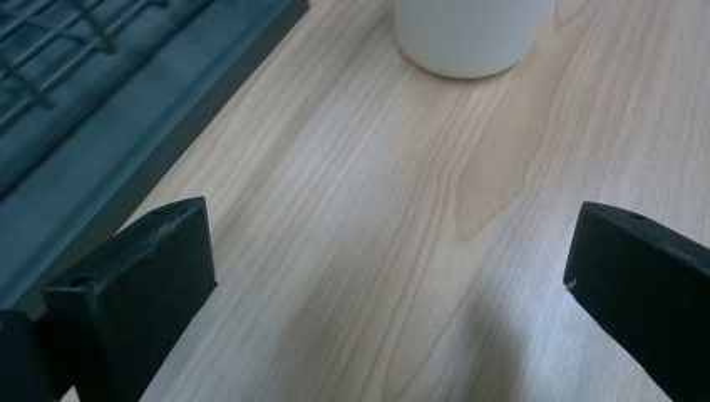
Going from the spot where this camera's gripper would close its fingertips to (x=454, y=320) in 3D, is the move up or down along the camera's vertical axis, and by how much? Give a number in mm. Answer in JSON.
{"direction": "down", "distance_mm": 31}

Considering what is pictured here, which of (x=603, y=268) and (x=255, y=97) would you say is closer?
(x=603, y=268)

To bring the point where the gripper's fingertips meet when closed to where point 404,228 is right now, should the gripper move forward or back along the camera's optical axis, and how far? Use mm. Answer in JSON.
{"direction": "forward", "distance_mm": 20}

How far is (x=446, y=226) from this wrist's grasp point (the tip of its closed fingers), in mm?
30

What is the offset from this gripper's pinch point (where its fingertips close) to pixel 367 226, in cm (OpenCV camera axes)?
(-0.5, 0.2, 2.2)

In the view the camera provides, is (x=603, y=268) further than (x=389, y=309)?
No

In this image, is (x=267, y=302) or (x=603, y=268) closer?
(x=603, y=268)

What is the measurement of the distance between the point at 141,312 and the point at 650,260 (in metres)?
0.092

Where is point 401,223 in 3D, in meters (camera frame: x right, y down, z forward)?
(0.017, 0.008, 0.135)

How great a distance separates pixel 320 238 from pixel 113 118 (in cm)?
9.4

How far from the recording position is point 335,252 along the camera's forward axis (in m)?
0.132

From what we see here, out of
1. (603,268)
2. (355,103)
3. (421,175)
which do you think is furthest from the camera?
(355,103)

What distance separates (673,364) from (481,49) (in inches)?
4.89

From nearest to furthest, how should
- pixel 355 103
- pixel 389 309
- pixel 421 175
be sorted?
pixel 389 309 < pixel 421 175 < pixel 355 103

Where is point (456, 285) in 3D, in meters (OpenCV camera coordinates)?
(0.034, 0.028, 0.123)

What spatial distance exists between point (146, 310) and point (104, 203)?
8.8 centimetres

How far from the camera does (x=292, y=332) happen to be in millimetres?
120

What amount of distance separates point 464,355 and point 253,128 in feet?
0.404

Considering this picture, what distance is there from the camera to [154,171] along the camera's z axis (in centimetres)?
14.6

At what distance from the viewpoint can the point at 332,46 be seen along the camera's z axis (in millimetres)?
183

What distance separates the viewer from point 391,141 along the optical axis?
15.2 cm

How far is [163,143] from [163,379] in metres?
0.086

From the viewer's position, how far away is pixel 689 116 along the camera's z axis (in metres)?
0.147

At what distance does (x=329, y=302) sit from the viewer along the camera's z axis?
0.405ft

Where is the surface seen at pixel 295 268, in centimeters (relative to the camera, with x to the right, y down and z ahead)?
(-2.1, 2.4, 13.0)

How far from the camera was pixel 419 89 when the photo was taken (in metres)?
0.164

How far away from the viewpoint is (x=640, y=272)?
69 mm
